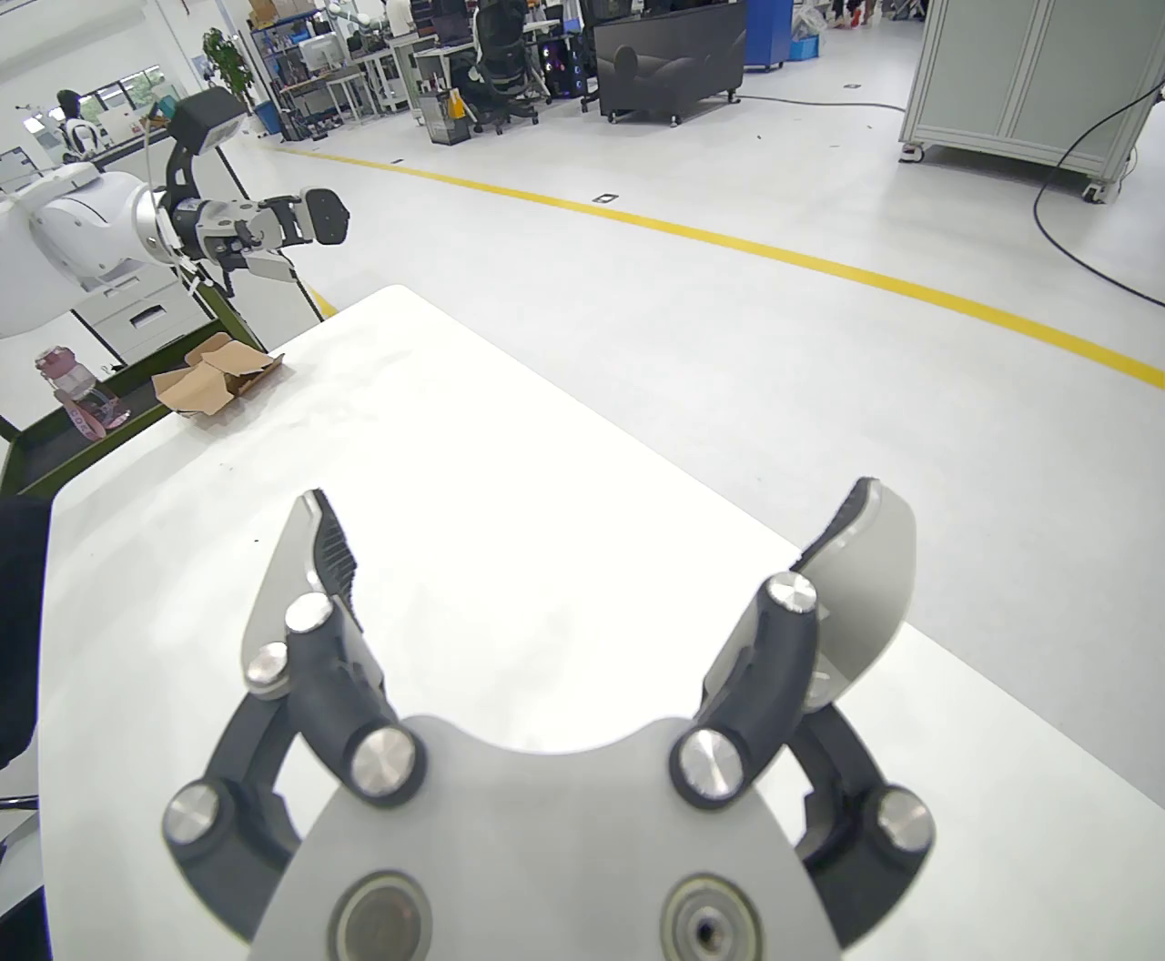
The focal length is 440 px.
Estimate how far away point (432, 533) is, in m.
0.390
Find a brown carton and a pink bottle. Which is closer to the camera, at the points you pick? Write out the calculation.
Brown carton: pixel (224, 369), depth ≈ 58.4 cm
Pink bottle: pixel (103, 405), depth ≈ 84.0 cm
Depths: 58.4 < 84.0
Answer: brown carton
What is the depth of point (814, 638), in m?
0.069
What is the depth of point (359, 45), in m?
3.826
